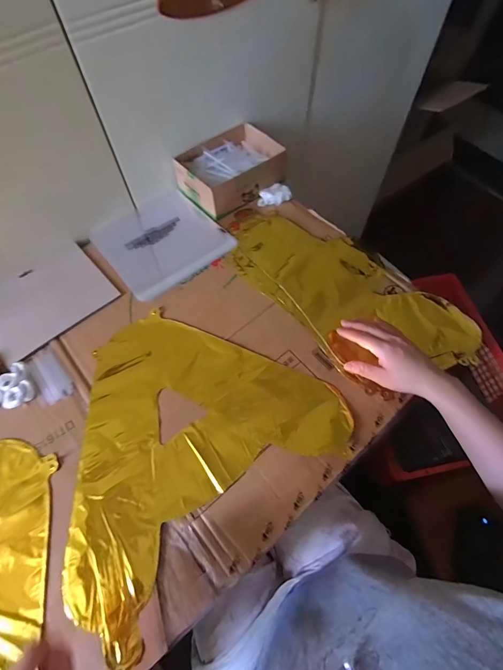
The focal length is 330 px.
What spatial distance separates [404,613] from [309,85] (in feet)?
2.937

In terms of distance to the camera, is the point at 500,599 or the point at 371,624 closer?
the point at 500,599

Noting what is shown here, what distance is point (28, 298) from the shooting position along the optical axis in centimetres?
59.6

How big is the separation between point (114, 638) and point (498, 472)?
1.544 feet

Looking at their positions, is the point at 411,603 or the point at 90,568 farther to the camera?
the point at 90,568

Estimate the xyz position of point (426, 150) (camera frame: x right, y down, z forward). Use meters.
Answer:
(0.887, -0.933, 1.682)

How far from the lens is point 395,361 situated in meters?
0.434

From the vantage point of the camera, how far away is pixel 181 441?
44.6 centimetres

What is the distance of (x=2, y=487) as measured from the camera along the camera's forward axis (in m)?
0.416

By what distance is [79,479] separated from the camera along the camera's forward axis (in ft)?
1.393

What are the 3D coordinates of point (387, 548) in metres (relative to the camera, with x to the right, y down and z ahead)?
(0.220, 0.346, 0.539)

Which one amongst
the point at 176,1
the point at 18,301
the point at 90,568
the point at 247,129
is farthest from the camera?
the point at 247,129

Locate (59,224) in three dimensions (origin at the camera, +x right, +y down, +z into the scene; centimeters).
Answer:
(-34.2, -19.6, 59.1)

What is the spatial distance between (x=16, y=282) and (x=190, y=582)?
546 mm

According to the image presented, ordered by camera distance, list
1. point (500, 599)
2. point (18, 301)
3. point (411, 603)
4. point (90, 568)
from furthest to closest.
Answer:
point (18, 301)
point (90, 568)
point (411, 603)
point (500, 599)

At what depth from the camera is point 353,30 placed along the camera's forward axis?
110.1cm

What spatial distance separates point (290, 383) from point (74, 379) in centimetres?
31.7

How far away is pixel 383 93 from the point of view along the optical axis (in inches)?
44.44

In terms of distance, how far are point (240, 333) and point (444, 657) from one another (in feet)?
1.311

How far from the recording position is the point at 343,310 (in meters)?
0.536

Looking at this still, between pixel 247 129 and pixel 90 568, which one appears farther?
pixel 247 129

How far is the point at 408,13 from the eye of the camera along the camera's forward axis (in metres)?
0.960

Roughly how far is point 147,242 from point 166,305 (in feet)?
0.518
